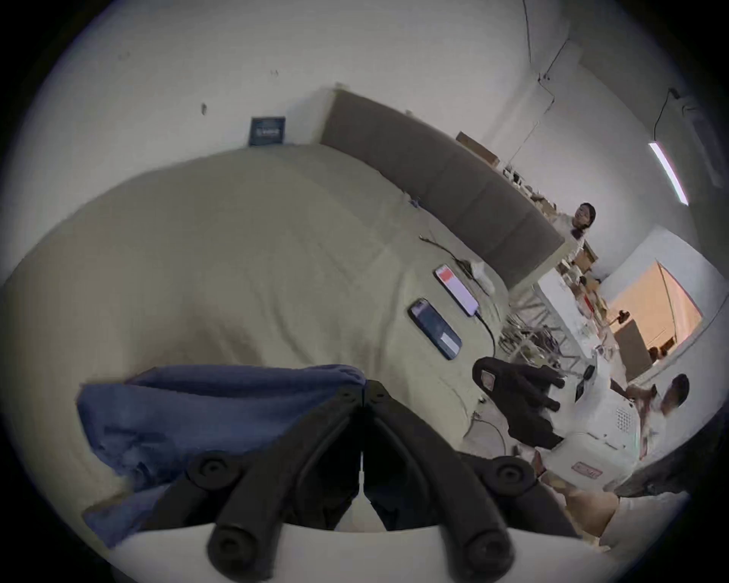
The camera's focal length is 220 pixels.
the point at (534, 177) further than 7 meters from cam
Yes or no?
no
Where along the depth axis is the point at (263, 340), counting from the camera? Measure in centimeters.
The point at (263, 340) sits about 30 centimeters away.
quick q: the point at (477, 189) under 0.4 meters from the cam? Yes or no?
no
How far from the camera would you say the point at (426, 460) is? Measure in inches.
Estimated at 2 inches.
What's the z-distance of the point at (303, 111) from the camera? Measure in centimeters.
Roughly 77 centimeters.
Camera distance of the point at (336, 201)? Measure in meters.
The point at (336, 201) sits about 0.59 meters away.
